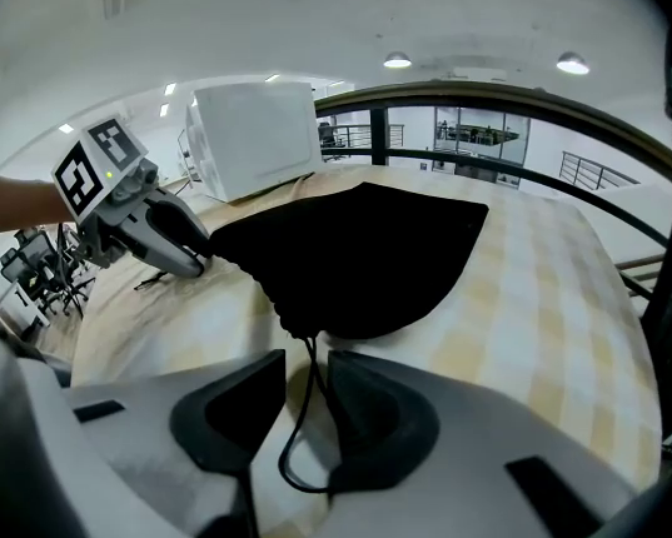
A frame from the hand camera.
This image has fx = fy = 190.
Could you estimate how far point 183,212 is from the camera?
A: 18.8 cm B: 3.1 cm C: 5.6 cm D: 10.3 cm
A
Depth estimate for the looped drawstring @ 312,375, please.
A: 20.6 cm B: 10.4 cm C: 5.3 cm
B
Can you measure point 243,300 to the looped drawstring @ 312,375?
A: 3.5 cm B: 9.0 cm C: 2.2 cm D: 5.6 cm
B
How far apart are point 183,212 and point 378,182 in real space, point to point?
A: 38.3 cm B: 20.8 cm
A
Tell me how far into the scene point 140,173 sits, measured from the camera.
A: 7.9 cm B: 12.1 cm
B
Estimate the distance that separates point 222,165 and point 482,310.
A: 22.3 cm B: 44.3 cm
B
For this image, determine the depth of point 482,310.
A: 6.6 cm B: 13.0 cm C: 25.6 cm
B
